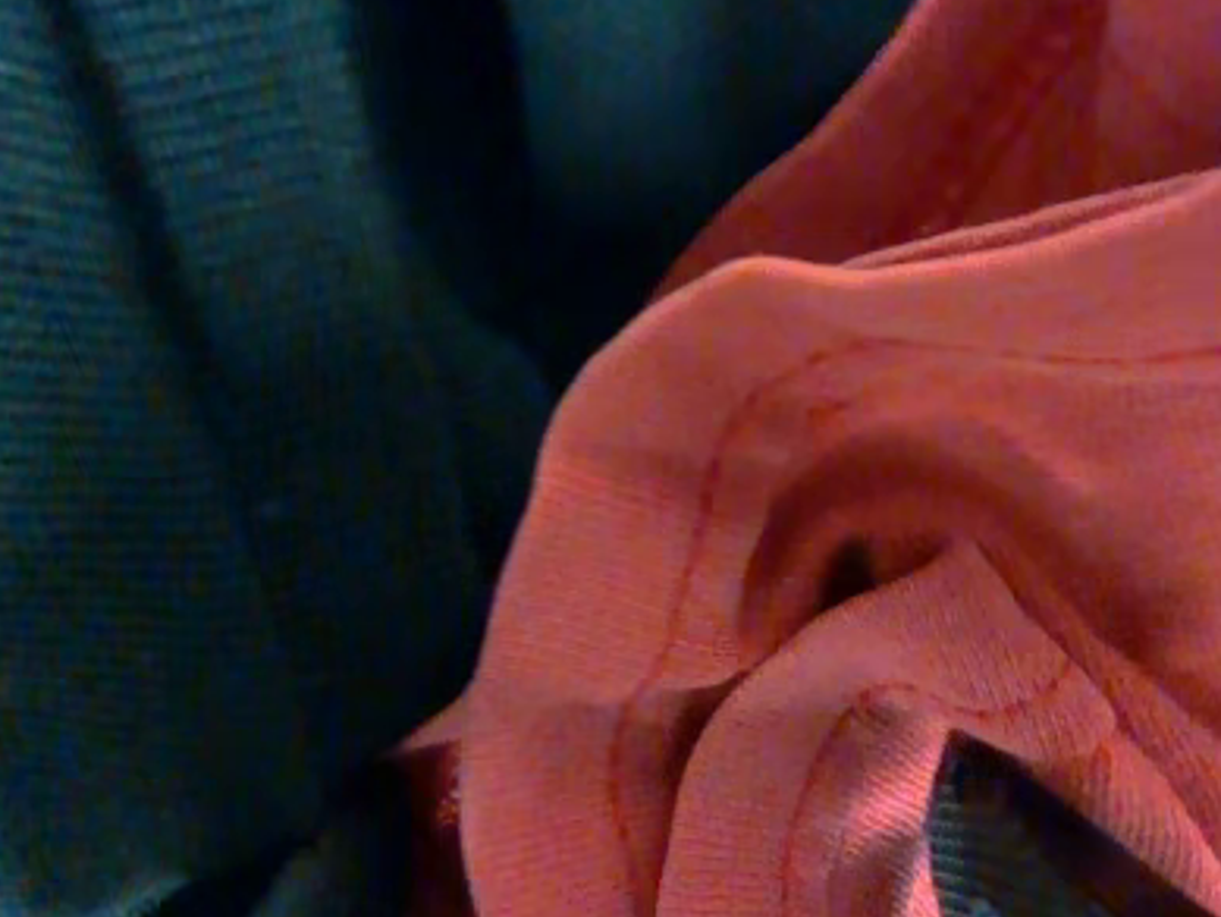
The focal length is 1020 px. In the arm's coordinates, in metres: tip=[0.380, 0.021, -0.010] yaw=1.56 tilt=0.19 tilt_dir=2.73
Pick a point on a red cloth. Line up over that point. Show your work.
Red cloth: pixel (1112, 441)
Spot straight below the gripper: (661, 801)
Error right in the image: about 0.037 m
Error up in the image: about 0.036 m
Image right, in the arm's axes = (cos(yaw), sin(yaw)) = (cos(1.56), sin(1.56)) = (0.011, 1.000)
Image up, in the arm's axes = (-sin(yaw), cos(yaw)) = (-1.000, 0.011)
Move = error right * image right + error up * image up = 0.037 * (0.011, 1.000) + 0.036 * (-1.000, 0.011) = (-0.036, 0.037) m
New position = tip + move = (0.380, 0.021) + (-0.036, 0.037) = (0.344, 0.058) m
Distance to move = sqrt((-0.036)^2 + 0.037^2) = 0.052 m
Lined up before moving (within 0.02 m)? 0.052 >= 0.02, so no
